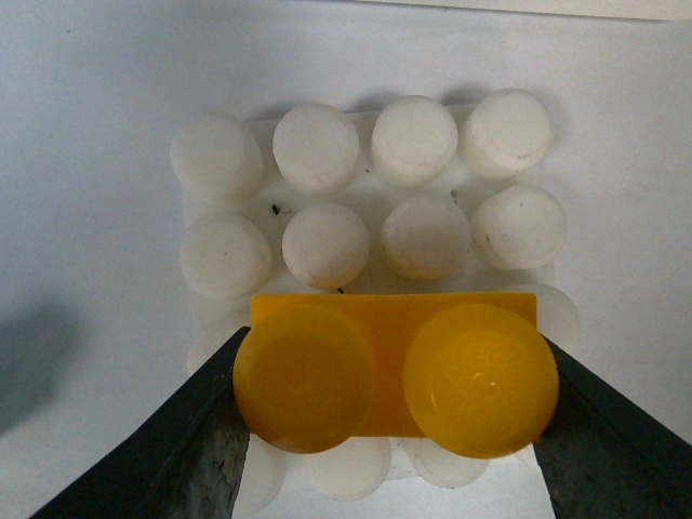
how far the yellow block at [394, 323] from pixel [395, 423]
2.1 cm
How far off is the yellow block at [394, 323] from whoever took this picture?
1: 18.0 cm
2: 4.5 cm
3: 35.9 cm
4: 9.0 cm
4
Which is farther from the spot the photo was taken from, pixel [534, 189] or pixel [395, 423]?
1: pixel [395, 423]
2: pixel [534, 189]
2
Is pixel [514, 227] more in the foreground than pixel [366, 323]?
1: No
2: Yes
1
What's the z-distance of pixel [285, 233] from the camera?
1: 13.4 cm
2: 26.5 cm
1
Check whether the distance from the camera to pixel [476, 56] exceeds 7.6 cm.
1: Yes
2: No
1
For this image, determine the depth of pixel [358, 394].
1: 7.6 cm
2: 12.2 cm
1
